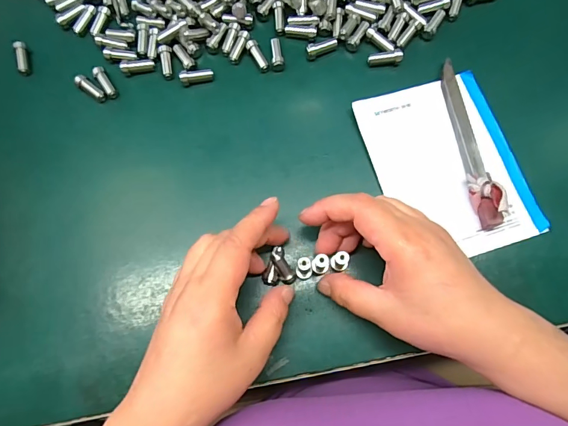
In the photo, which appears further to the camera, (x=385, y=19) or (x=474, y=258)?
(x=385, y=19)

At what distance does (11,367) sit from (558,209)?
406 millimetres

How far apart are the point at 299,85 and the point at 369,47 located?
6.9 centimetres

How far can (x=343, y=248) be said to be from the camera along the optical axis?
0.28 metres

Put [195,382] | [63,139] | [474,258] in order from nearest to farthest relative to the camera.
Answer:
[195,382]
[474,258]
[63,139]

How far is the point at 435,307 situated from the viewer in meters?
0.22

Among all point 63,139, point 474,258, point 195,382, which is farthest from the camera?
point 63,139

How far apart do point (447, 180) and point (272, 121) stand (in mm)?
144

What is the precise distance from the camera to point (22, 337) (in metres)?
0.28

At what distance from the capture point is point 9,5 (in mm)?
356

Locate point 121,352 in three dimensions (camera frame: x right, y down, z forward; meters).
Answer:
(-0.113, 0.097, 0.276)

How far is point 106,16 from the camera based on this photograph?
0.34 meters

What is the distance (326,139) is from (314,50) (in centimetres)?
7.7

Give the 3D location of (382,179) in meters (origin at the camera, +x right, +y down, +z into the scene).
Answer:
(0.075, -0.026, 0.301)

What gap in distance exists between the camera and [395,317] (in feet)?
0.77

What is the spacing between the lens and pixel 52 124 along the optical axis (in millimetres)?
319

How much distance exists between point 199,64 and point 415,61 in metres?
0.18

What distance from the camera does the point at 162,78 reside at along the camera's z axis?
0.33 metres

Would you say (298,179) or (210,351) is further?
(298,179)

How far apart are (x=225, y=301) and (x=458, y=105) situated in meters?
0.23

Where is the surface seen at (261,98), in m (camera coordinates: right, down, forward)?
(-0.018, -0.093, 0.325)

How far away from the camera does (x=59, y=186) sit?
30.6 cm

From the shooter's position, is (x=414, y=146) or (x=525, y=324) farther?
(x=414, y=146)
